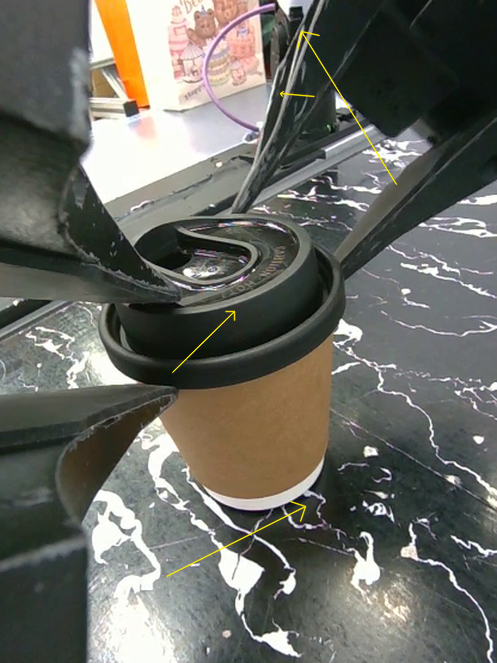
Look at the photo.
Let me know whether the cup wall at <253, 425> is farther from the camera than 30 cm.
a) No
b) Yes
a

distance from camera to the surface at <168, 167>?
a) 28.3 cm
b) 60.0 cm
b

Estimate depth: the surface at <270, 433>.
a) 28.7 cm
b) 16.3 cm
b

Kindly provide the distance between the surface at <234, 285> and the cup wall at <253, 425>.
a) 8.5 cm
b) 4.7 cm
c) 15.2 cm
b

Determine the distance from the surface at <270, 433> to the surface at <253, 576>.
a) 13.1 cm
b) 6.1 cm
b

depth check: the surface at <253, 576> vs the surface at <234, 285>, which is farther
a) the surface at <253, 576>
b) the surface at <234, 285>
a

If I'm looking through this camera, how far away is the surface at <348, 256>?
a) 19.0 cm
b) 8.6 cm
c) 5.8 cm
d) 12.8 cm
a

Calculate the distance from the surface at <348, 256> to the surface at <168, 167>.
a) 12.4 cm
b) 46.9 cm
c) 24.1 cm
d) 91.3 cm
b

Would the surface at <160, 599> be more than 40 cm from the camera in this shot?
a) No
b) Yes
a

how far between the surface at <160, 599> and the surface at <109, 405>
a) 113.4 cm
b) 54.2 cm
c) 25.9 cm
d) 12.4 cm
d

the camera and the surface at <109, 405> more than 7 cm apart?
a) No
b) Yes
b

